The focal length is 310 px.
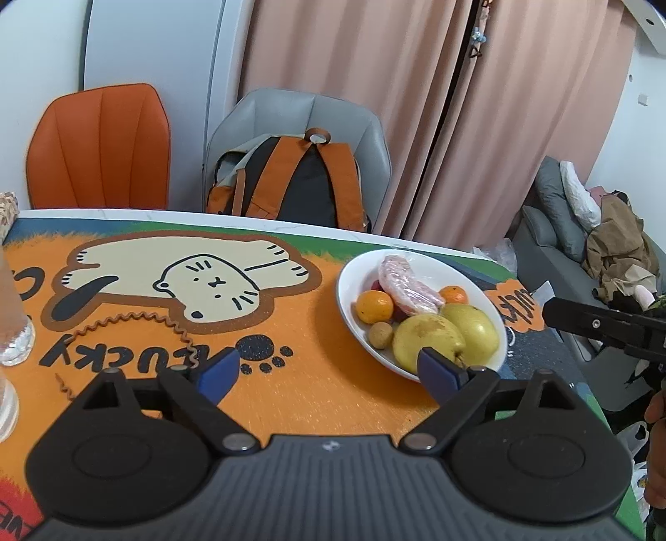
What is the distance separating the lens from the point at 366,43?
1108mm

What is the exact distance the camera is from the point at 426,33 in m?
1.090

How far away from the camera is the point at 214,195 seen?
0.666 m

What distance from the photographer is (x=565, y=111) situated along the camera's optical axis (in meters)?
1.353

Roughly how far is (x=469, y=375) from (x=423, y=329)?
0.158 meters

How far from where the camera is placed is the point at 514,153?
1.532 metres

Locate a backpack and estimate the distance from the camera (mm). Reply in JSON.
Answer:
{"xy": [291, 183], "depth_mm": 671}

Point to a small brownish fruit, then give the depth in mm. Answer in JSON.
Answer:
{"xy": [381, 334], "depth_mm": 298}

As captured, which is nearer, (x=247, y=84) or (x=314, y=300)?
(x=314, y=300)

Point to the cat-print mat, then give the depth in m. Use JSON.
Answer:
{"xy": [291, 387], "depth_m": 0.263}

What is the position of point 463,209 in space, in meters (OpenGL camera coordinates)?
(0.825, 0.415, -1.756)

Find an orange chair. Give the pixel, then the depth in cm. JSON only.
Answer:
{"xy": [100, 146], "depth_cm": 69.4}

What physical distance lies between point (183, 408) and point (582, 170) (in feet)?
8.998

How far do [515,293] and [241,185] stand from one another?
1.956 ft

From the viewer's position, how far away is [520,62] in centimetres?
113.4

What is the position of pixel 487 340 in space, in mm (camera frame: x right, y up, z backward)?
(159, -64, -280)

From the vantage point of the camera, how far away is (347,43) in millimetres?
1107

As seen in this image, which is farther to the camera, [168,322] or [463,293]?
[463,293]

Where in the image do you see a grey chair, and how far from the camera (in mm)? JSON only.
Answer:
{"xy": [333, 112], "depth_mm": 760}

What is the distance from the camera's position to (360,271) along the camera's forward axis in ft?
1.193

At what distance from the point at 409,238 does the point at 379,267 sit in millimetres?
1517

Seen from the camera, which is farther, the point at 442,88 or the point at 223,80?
the point at 442,88
